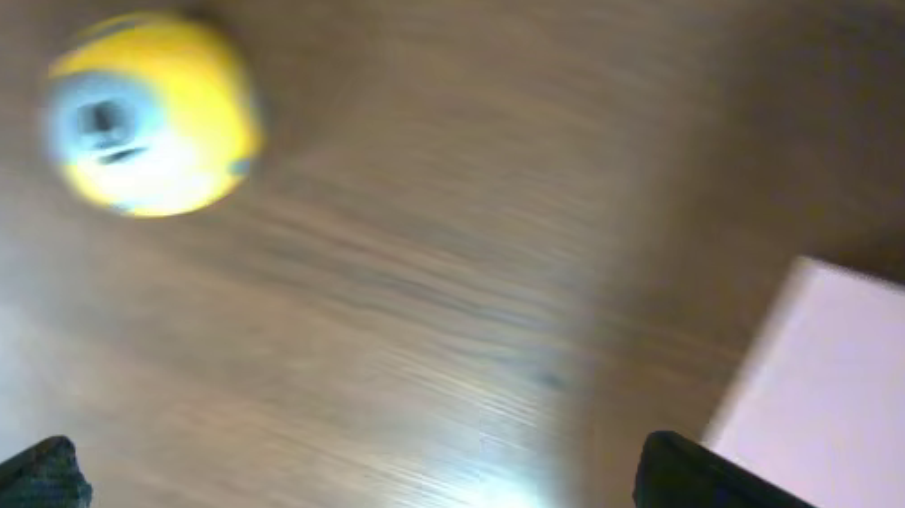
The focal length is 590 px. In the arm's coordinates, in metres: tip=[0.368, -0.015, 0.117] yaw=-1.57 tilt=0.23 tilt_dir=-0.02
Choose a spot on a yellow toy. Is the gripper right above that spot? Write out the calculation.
Yellow toy: pixel (155, 133)
Where the gripper would land: (363, 270)
Gap right in the image ≈ -0.055 m
Gap up in the image ≈ 0.052 m
Image right, in the arm's axes = (cos(yaw), sin(yaw)) = (cos(-1.57), sin(-1.57)) = (0.001, -1.000)
Image up, in the arm's axes = (-sin(yaw), cos(yaw)) = (1.000, 0.001)
Move = gap right * image right + gap up * image up = -0.055 * (0.001, -1.000) + 0.052 * (1.000, 0.001) = (0.052, 0.055) m
Goal = tip + move = (0.368, -0.015) + (0.052, 0.055) = (0.420, 0.040) m
Distance to move = sqrt(0.052^2 + 0.055^2) = 0.076 m
Lined up (within 0.02 m)? 0.076 >= 0.02, so no
